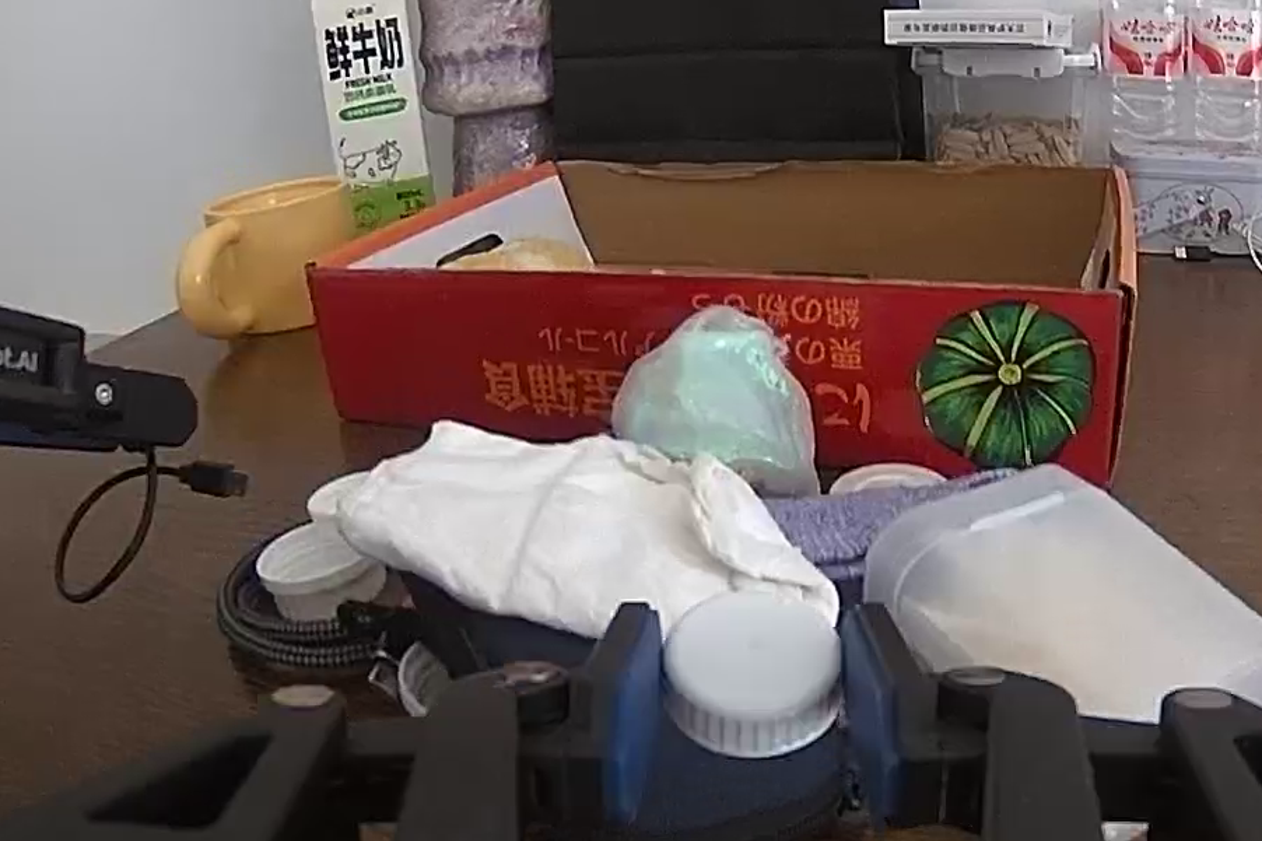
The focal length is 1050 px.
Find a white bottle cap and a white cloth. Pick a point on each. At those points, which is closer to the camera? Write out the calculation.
White bottle cap: pixel (753, 665), depth ≈ 12.4 cm
White cloth: pixel (575, 532), depth ≈ 22.7 cm
Comparison: 12.4 < 22.7
Closer to the camera: white bottle cap
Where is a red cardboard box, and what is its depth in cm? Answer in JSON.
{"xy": [947, 311], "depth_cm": 32.8}
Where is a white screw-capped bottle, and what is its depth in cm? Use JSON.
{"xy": [1142, 14], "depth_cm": 64.1}
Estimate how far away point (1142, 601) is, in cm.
20.4
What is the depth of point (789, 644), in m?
0.126
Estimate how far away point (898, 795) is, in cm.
9.4
